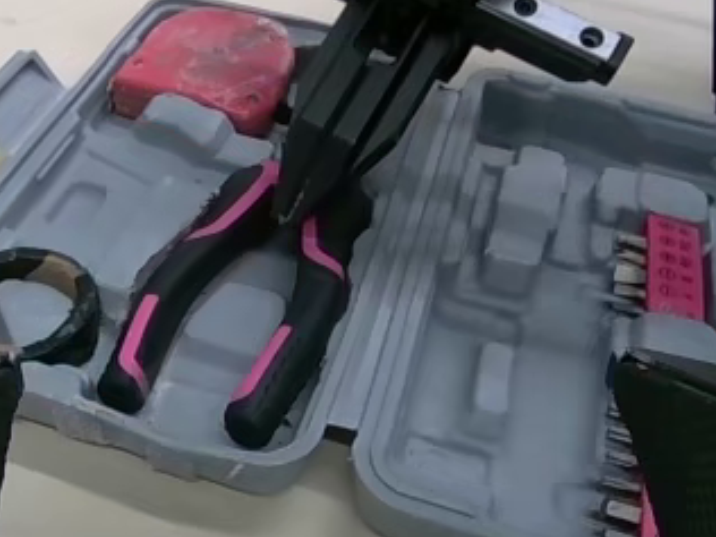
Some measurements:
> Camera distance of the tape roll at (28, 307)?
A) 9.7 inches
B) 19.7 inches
A)
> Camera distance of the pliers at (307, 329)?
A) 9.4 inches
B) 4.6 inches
A)
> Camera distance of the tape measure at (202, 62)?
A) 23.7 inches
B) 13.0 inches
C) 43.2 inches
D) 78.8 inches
B)
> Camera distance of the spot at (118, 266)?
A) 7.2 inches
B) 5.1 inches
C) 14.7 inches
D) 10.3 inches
D)
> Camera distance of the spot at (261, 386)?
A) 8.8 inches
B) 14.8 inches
A)
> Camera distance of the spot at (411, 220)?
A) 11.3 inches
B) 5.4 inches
A)
